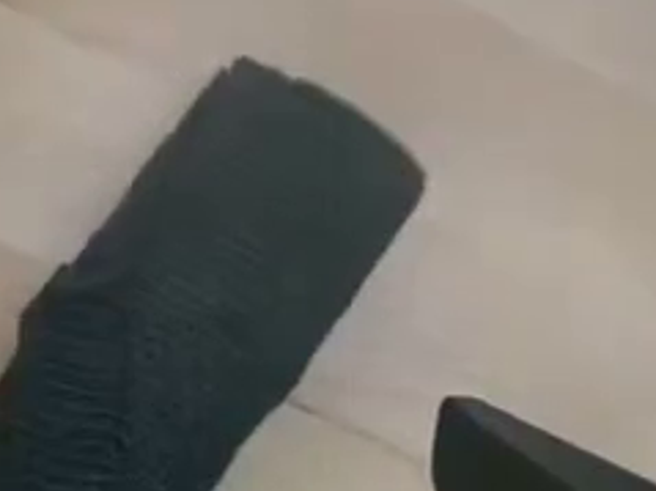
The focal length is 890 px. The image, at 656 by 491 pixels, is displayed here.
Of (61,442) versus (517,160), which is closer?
(61,442)

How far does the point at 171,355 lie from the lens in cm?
14.8

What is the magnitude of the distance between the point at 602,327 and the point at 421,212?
4.6 cm

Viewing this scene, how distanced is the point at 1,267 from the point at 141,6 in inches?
2.50

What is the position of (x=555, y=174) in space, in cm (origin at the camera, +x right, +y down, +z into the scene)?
(4.7, -1.5, 20.6)

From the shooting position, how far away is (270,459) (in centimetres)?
18.7

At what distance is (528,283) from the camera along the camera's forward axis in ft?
0.665

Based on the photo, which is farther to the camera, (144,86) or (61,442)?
(144,86)

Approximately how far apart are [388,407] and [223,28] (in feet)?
0.289

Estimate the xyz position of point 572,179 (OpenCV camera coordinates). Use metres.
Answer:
(0.050, -0.014, 0.207)

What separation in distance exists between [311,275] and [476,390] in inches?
2.37

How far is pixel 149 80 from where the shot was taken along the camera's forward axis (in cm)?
18.8

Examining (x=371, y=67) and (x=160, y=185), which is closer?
(x=160, y=185)

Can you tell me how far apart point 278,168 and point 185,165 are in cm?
1.6

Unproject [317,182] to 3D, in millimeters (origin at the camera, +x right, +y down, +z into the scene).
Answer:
(-3, -11, 157)

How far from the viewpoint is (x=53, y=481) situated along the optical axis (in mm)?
144

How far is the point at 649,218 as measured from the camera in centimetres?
21.0

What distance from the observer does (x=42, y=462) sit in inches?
5.64

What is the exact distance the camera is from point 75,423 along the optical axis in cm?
14.5

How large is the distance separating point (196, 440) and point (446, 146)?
0.088 meters

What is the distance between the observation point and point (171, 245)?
5.84 inches
